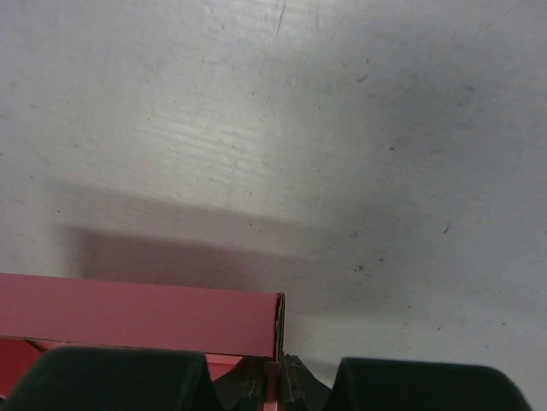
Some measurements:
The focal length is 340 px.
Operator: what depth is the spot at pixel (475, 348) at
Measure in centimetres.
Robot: 16.7
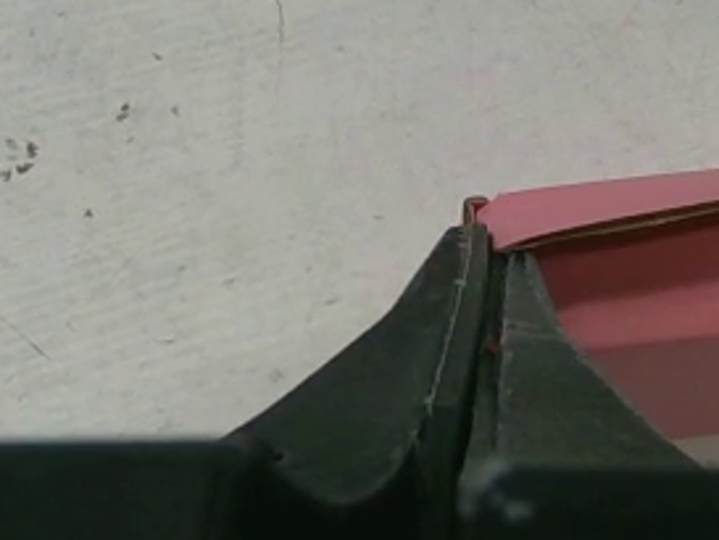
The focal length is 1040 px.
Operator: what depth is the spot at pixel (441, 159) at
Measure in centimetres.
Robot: 25.3
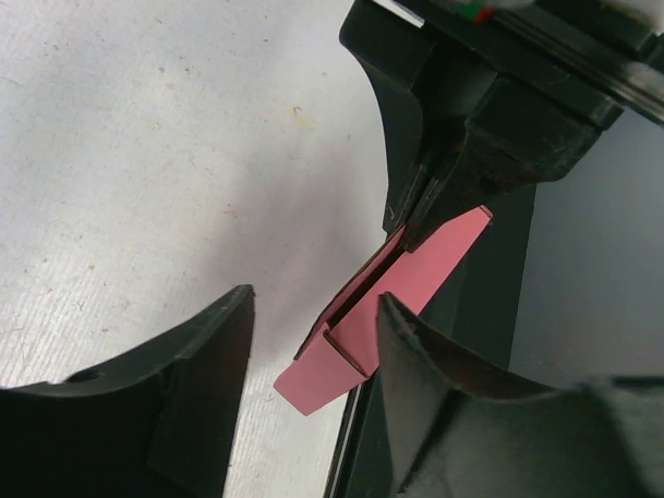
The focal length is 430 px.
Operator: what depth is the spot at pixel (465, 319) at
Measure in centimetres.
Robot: 37.7
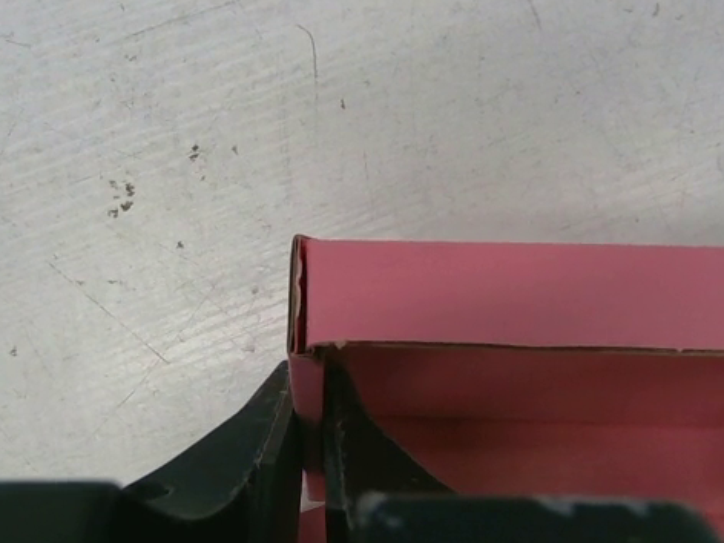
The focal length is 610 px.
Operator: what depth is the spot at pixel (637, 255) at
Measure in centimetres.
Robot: 10.4
